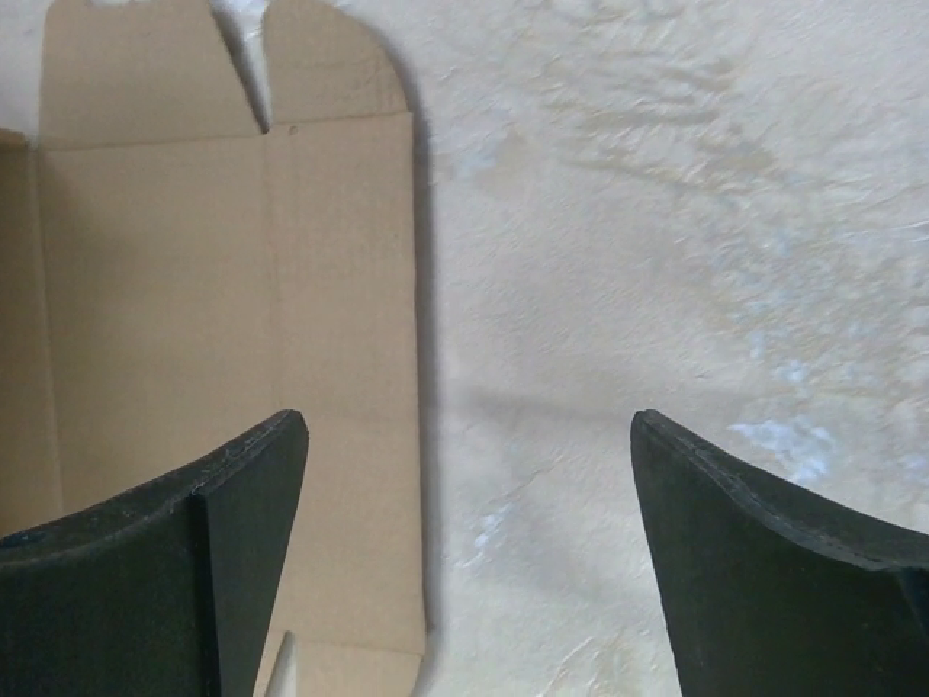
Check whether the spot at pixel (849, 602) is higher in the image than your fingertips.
No.

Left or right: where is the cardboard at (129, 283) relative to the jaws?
Left.

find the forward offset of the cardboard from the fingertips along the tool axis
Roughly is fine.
8 cm.

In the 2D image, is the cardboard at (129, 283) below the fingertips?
No.

